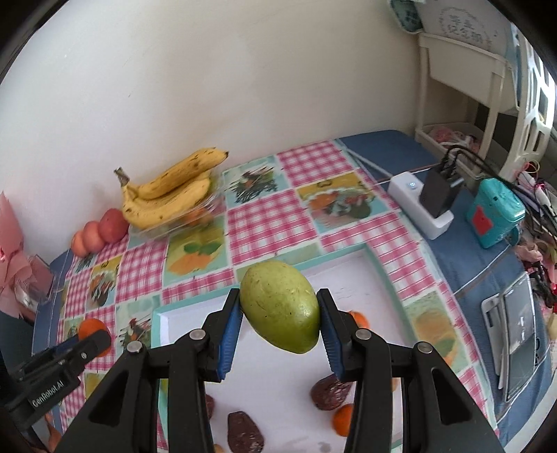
Horizontal move in the image needed to bring the white power strip to the white tray at (265, 371): left.
In the frame, the white power strip relative to the green fruit at (279, 304) is on the right.
Vertical direction in the photo, the white tray at (265, 371) to the white power strip: up.
Sliding the green fruit at (279, 304) over to the white power strip would move it in the image in this vertical direction: up.
With the green fruit at (279, 304) as reference, camera depth of the white tray at (265, 371): farther.
toward the green fruit at (279, 304), the camera-relative depth direction for the white power strip: closer
